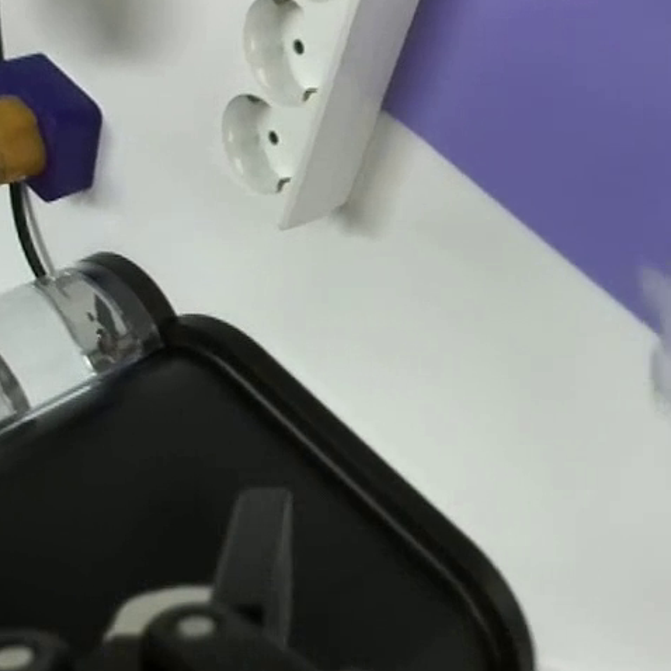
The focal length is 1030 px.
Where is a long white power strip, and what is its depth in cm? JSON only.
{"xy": [326, 23], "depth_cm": 36.7}
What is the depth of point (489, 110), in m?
0.38
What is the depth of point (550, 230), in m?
0.38
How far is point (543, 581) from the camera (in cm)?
47.2
